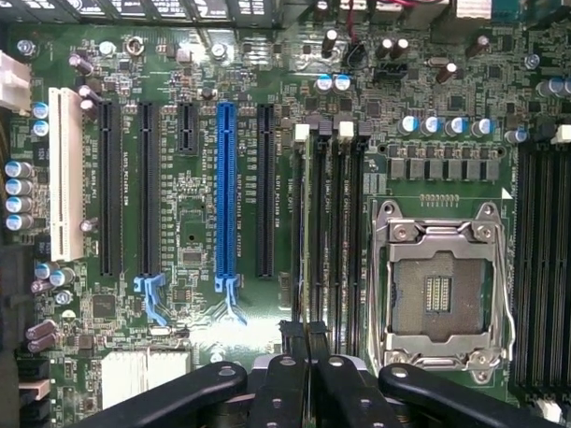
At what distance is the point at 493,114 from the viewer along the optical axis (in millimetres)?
201

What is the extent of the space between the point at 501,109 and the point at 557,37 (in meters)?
0.051

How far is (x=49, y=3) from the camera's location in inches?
6.94

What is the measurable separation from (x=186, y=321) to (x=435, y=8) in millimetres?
203

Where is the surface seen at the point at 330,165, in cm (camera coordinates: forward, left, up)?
(19.8, -2.4, 2.6)

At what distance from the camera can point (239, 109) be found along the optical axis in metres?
0.197

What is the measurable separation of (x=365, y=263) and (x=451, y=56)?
123 millimetres

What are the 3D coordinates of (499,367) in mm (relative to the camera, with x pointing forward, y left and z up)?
(203, -121, -87)

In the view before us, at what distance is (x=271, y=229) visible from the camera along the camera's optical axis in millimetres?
197

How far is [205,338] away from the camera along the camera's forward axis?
201 millimetres

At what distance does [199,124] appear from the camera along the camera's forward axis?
19.7 centimetres

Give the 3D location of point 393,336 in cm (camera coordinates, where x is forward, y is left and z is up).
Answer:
(19.8, -5.9, -6.7)

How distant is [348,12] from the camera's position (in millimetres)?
185

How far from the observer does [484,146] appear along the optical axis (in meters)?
0.201

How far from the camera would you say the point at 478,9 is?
169mm

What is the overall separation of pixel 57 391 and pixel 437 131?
0.252m

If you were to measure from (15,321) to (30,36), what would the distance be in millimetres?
147

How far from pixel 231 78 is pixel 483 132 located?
13.7 centimetres
